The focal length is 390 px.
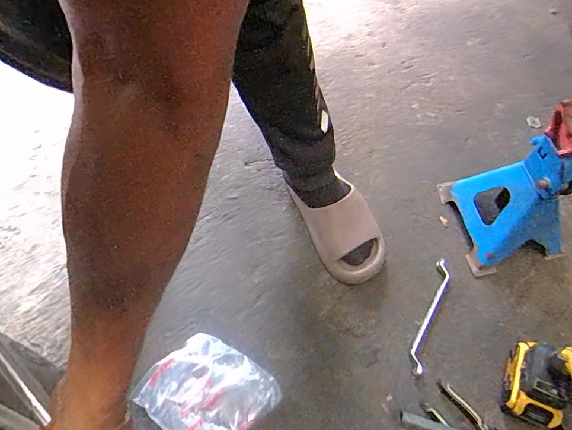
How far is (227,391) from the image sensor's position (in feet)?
2.031

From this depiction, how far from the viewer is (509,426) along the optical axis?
0.591 meters

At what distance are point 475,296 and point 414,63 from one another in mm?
562

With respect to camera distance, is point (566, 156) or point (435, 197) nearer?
point (566, 156)

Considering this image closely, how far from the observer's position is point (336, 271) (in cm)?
69.9

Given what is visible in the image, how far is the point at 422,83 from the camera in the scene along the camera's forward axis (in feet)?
2.970

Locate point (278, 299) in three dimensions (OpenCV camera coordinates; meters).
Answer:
(-0.012, 0.151, 0.701)

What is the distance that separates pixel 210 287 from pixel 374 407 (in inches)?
13.79

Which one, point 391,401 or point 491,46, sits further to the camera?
point 491,46

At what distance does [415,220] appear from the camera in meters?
0.758

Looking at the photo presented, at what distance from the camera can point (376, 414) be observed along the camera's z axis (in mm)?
614

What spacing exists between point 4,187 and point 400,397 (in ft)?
2.761

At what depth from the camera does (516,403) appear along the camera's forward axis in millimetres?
555

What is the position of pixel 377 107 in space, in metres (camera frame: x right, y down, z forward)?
(0.211, -0.246, 0.875)

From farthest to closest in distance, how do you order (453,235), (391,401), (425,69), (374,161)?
1. (425,69)
2. (374,161)
3. (453,235)
4. (391,401)

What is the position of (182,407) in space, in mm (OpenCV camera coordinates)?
(-156, 293, 613)

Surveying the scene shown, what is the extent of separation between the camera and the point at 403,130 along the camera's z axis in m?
0.848

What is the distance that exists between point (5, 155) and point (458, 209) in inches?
35.90

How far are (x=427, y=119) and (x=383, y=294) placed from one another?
0.419 meters

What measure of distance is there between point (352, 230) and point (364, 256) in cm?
5.5

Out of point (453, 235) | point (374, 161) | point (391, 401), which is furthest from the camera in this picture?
point (374, 161)

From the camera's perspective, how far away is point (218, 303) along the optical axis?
707mm

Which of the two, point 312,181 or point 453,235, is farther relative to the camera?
point 453,235
